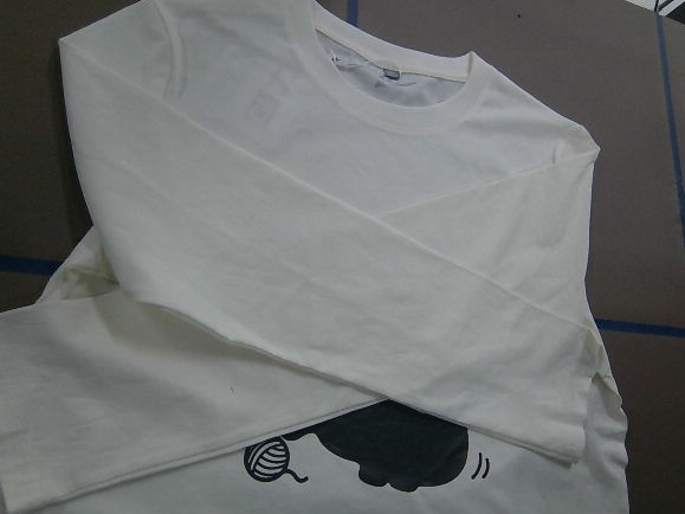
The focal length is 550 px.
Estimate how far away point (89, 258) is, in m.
0.360
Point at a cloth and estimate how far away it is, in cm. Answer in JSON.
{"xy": [335, 249], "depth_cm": 43.2}
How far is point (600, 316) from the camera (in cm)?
52.9
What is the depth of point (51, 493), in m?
0.322
